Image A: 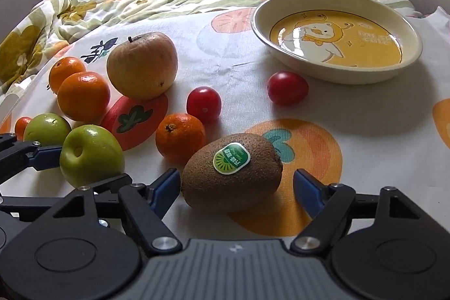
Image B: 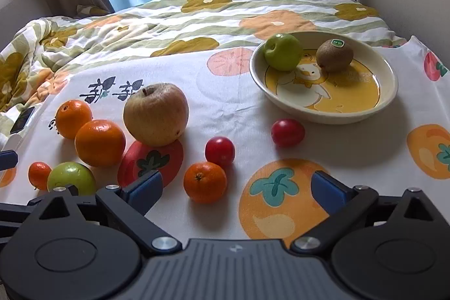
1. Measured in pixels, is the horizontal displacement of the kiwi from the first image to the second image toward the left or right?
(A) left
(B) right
B
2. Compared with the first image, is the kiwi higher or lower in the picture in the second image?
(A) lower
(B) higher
B
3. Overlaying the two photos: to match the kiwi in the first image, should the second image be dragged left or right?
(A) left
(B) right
A
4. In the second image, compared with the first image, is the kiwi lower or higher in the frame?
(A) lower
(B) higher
B
